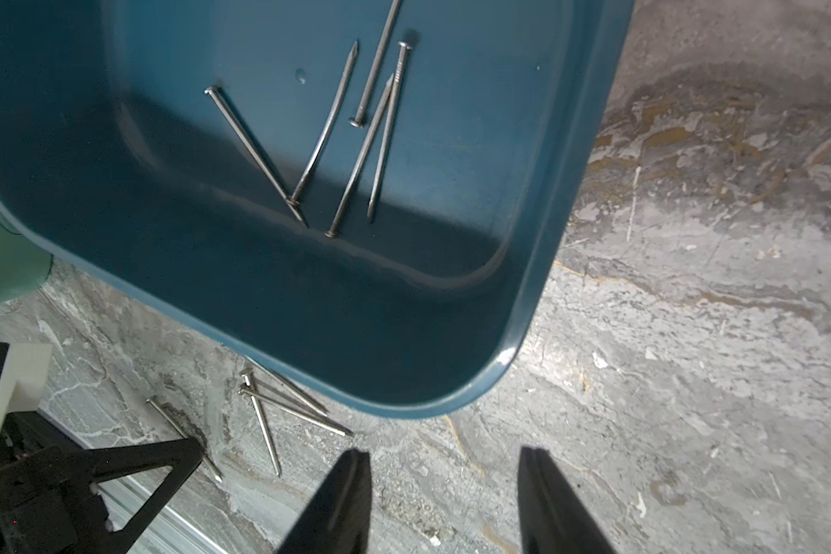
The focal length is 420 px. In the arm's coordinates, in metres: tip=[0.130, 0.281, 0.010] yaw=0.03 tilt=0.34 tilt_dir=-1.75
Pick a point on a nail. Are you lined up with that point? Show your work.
Nail: at (386, 31)
Spot straight below the gripper: (478, 161)
Gap right in the picture ≈ -0.039 m
Gap up in the picture ≈ 0.037 m
Picture right, in the arm's axes = (cos(yaw), sin(yaw)) = (cos(0.03), sin(0.03)) = (1.000, 0.030)
Picture up, in the arm's axes = (-sin(yaw), cos(yaw)) = (-0.030, 1.000)
Move = gap right × picture right + gap up × picture up = -0.039 × (1.000, 0.030) + 0.037 × (-0.030, 1.000) = (-0.040, 0.036) m
New position = tip + move = (0.130, 0.281) + (-0.040, 0.036) = (0.090, 0.317) m
Length of the move = √((-0.040)² + 0.036²) = 0.054 m
Lined up (within 0.02 m)? 0.054 ≥ 0.02, so no
